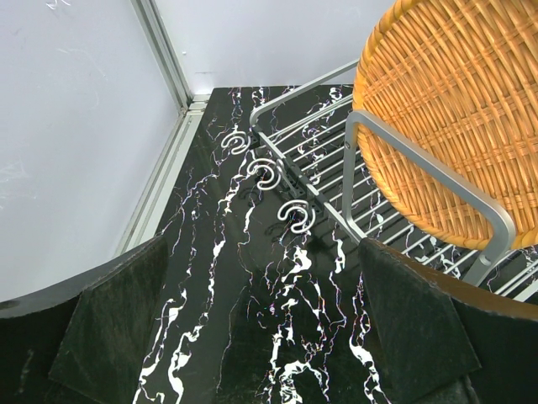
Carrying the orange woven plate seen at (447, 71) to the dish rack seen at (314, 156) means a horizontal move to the left in the frame.
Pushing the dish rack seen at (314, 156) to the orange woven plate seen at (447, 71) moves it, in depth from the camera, closer
